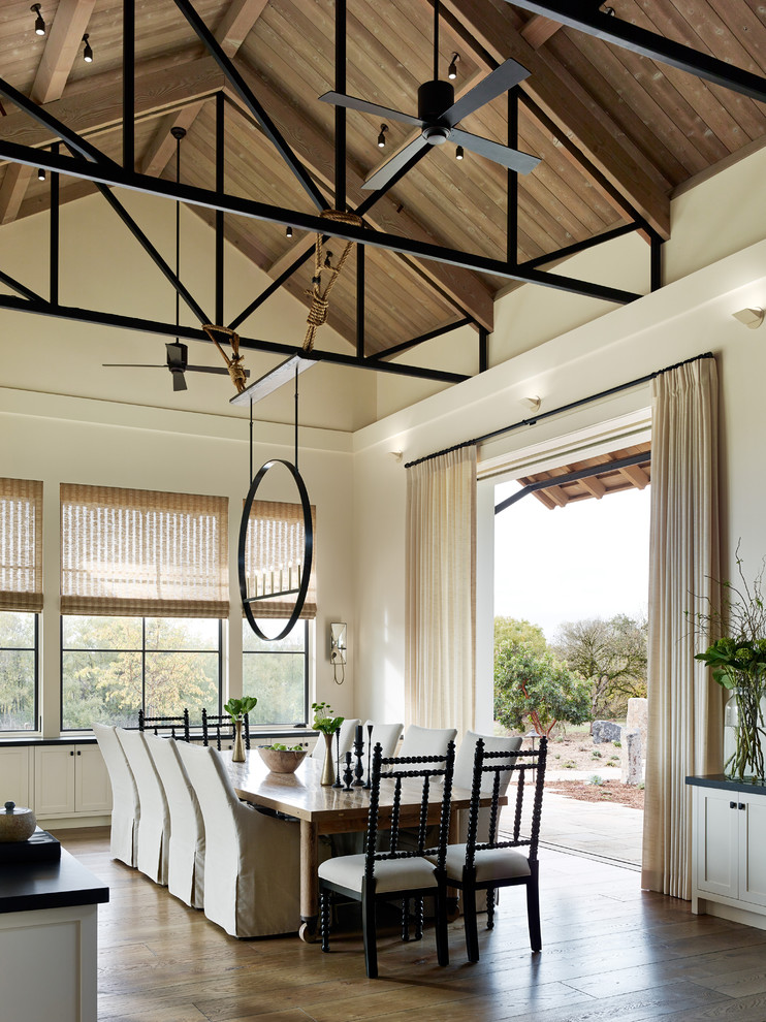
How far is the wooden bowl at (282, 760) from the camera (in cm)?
612.5
